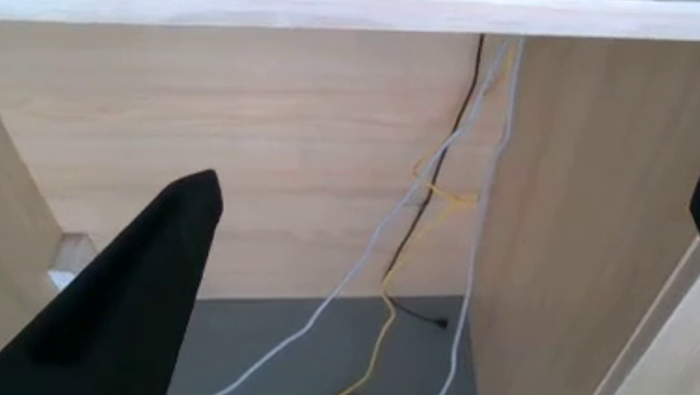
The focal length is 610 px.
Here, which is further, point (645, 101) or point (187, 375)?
point (187, 375)

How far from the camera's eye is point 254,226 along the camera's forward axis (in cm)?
115.0

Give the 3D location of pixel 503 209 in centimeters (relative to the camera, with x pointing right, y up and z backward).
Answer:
(24.6, -2.1, -95.7)

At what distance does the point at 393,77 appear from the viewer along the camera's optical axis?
2.969ft

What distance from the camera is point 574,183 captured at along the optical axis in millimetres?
647

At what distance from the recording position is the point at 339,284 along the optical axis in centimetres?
127.4

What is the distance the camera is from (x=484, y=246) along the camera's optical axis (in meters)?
1.083

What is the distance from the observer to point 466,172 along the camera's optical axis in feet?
3.371

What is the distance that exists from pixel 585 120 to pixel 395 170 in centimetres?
45.2

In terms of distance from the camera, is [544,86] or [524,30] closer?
[524,30]

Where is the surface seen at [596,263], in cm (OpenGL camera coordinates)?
(24.5, -6.6, -58.3)

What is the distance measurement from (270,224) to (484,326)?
0.433 meters

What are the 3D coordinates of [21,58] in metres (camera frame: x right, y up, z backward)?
(-0.456, 0.193, -0.910)

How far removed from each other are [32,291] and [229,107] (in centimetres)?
46.5

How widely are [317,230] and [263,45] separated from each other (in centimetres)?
39.0

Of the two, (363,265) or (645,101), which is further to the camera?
(363,265)

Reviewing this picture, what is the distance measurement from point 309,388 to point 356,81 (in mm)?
606

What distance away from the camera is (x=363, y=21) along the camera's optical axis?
24.8cm

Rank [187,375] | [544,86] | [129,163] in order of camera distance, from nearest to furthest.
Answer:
1. [544,86]
2. [129,163]
3. [187,375]

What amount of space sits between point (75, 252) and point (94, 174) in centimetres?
17.4

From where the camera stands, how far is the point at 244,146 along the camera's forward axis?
1.014 meters

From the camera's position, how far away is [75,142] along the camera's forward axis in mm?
1017

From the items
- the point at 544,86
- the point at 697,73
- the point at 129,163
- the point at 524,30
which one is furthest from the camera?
the point at 129,163
